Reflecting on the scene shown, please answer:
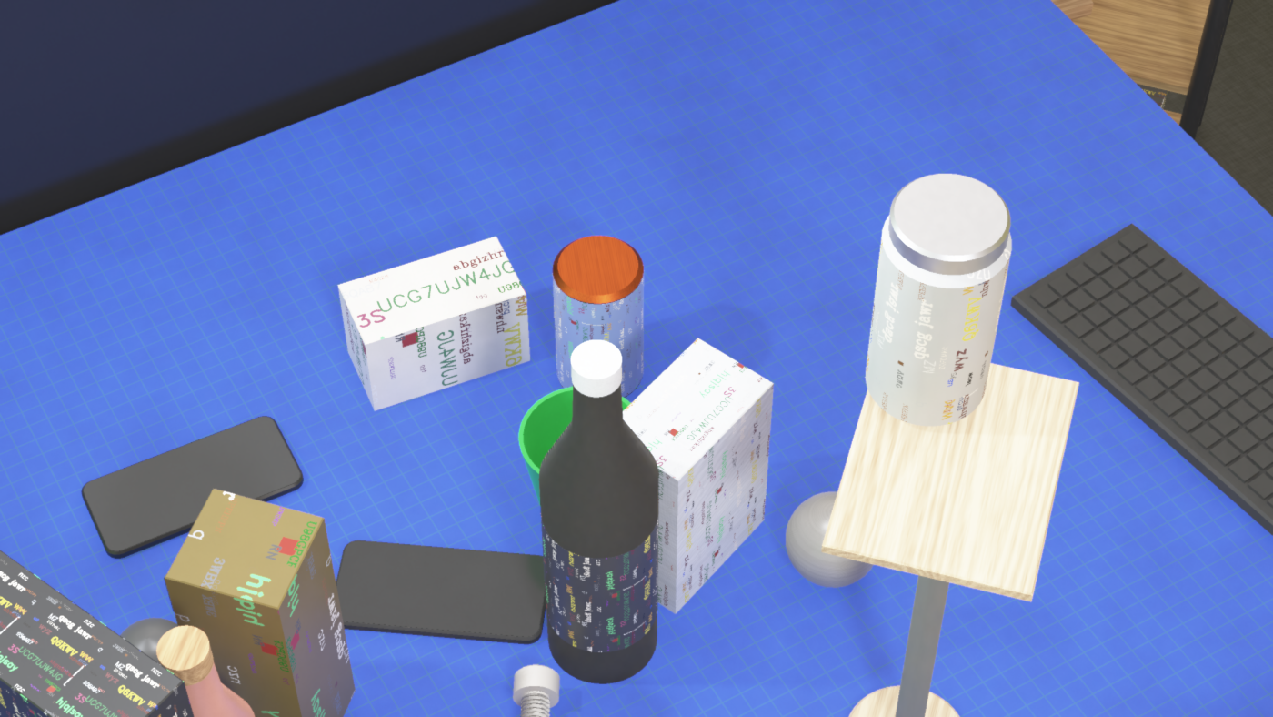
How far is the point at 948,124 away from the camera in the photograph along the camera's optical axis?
1911 mm

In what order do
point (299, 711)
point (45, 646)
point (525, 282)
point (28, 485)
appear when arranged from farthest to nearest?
point (525, 282) > point (28, 485) > point (299, 711) > point (45, 646)

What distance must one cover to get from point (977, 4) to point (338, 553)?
0.778 metres

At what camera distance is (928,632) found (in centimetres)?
141.2

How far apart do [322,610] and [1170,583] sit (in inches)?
23.64

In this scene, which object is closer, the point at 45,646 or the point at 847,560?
the point at 45,646

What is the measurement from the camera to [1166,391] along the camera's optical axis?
170.9 cm

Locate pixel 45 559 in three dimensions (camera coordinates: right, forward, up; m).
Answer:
(-0.422, 1.629, -0.143)

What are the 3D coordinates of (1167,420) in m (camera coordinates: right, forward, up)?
(0.393, 1.691, -0.046)

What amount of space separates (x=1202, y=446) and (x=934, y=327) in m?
0.513

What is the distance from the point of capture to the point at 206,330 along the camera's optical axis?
1.766 metres

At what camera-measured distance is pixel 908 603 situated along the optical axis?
160.4cm

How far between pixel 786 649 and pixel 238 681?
38.0 centimetres

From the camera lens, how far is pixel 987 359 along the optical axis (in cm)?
128.2

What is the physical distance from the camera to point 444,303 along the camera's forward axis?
1679mm

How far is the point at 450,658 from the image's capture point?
157.6 centimetres

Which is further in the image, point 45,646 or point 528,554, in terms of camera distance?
point 528,554

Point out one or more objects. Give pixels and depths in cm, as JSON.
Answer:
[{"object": "can", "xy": [599, 304], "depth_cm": 162.8}, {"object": "box", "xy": [265, 605], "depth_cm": 136.3}]
